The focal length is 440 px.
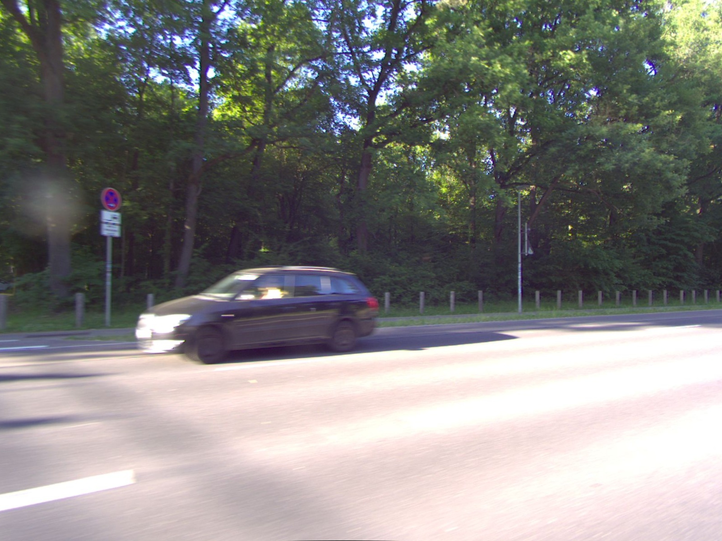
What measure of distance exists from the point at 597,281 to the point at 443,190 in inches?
610

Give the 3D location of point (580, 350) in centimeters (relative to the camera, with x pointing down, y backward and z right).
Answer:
(144, -850, 413)

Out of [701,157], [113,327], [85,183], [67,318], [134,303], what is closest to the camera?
[113,327]

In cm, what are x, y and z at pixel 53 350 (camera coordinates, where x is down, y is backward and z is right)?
(129, -724, -514)

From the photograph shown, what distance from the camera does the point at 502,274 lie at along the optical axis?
25148 mm

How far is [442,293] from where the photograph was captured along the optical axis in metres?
21.1

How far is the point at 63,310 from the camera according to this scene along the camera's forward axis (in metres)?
13.8

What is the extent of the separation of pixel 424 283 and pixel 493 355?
12779 mm

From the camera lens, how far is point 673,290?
1242 inches

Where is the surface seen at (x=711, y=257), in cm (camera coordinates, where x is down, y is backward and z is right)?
(-100, -3653, 2806)

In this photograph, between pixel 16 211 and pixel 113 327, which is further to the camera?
pixel 16 211

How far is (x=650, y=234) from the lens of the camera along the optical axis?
31.3m

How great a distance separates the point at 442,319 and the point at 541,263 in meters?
16.3

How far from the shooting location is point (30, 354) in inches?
269

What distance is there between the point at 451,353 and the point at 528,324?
16.5 feet

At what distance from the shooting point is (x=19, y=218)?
1807 centimetres

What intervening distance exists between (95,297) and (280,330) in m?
10.5

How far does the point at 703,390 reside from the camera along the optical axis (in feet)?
19.3

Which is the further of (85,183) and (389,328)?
(85,183)

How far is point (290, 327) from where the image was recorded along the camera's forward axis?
24.8 ft

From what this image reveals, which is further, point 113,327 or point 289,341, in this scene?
point 113,327

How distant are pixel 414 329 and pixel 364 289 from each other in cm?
227

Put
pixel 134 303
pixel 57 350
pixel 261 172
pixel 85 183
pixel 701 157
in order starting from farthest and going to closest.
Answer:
pixel 701 157, pixel 261 172, pixel 134 303, pixel 85 183, pixel 57 350
